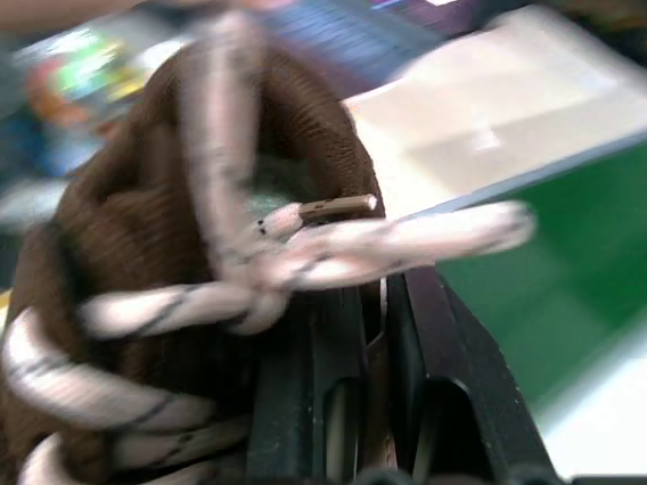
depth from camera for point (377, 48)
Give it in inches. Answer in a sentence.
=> Point (377, 48) is at a depth of 18.3 inches.
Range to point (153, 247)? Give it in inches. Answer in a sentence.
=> The distance between the lens and point (153, 247) is 2.5 inches.
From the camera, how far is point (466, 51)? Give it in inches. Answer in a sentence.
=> The z-distance from the camera to point (466, 51) is 14.9 inches.
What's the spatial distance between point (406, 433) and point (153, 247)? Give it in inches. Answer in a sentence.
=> The distance from point (406, 433) to point (153, 247) is 1.8 inches.
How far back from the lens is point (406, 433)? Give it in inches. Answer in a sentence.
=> In camera coordinates, point (406, 433) has a depth of 2.7 inches.
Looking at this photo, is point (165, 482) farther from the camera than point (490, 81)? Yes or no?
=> no
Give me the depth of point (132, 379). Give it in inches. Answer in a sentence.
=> Point (132, 379) has a depth from the camera of 2.4 inches.
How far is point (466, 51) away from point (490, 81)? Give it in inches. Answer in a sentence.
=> The distance of point (466, 51) from point (490, 81) is about 1.6 inches.
